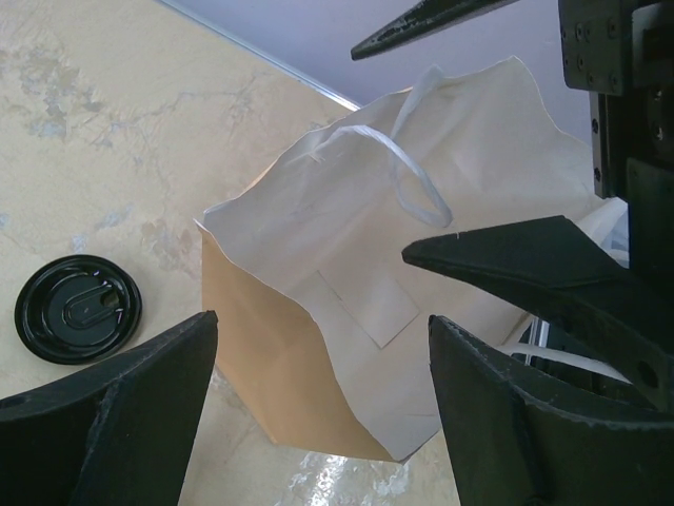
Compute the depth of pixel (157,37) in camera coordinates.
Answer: Around 0.506 m.
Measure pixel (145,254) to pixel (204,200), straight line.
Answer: Around 0.083 m.
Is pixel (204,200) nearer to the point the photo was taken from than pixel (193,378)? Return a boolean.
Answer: False
